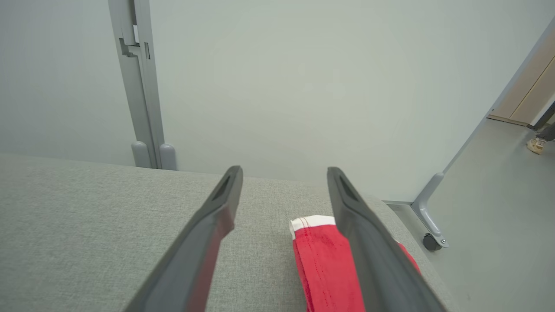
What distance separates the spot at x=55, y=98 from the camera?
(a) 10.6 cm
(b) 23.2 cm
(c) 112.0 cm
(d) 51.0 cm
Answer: d
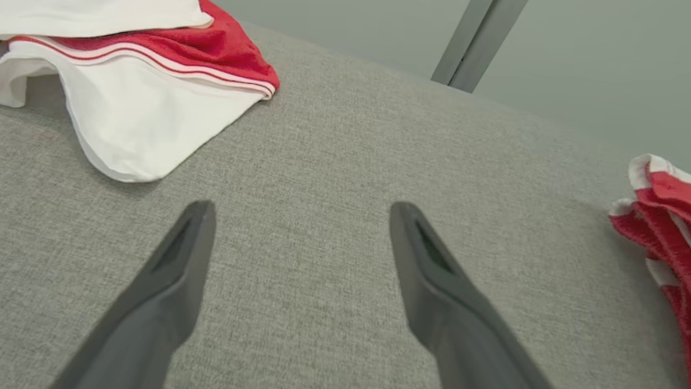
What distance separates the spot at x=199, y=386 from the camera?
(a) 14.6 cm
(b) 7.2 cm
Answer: a
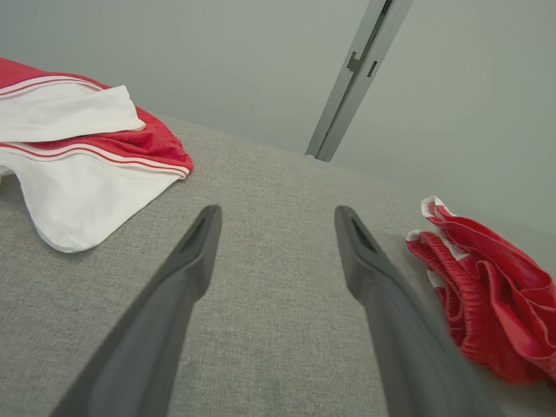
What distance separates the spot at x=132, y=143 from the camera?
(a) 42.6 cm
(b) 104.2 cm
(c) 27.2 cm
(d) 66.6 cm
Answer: c
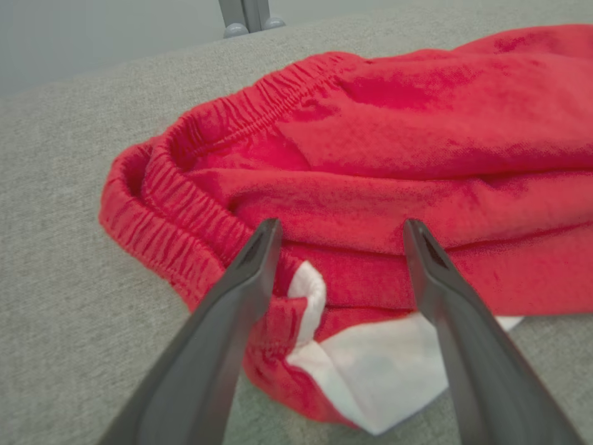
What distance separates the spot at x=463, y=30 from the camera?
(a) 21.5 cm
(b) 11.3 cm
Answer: a
